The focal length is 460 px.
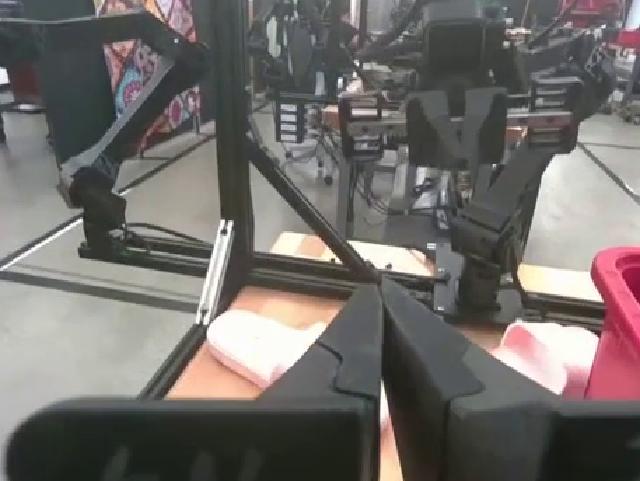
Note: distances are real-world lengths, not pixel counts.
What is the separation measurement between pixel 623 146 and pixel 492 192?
5178 millimetres

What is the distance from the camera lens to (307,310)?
666 mm

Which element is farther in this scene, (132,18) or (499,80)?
(132,18)

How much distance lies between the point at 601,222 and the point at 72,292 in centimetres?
325.5

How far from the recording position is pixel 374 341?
7.4 cm

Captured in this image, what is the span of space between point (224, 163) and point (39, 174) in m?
3.47

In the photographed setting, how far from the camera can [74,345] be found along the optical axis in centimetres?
185.4

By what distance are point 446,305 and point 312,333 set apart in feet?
0.74

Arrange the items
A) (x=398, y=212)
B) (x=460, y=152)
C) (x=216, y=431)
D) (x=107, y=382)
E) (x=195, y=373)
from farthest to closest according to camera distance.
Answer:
(x=398, y=212)
(x=107, y=382)
(x=195, y=373)
(x=460, y=152)
(x=216, y=431)

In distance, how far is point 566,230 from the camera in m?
2.92

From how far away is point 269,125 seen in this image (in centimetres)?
205.2

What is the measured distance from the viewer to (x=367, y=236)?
2.33m

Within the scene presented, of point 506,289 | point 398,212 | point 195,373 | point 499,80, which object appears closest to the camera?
point 499,80

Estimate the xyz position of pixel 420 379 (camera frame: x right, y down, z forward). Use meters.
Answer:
(0.016, 0.022, 0.073)

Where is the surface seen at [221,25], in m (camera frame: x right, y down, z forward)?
(-0.117, -0.258, 0.546)

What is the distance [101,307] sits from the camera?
6.821ft

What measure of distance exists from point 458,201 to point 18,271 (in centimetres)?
241.8

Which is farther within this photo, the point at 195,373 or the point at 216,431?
the point at 195,373

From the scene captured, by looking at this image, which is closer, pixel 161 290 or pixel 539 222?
pixel 161 290

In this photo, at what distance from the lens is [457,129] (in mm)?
323

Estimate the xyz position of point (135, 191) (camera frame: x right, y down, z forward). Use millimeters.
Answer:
(-1308, -349, 3270)

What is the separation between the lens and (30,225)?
108.62 inches
